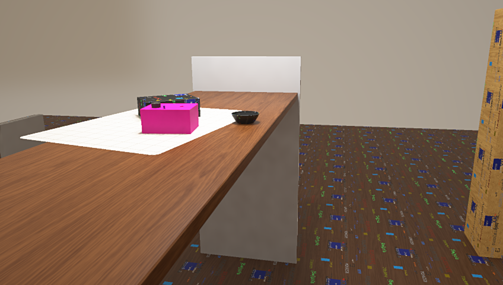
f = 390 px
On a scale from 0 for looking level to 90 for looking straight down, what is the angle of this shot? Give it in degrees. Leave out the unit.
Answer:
15
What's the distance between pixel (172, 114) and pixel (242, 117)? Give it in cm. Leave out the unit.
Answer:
21.2
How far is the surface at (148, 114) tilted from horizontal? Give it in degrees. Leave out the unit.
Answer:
90
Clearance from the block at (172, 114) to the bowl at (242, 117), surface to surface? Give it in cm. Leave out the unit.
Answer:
10.2
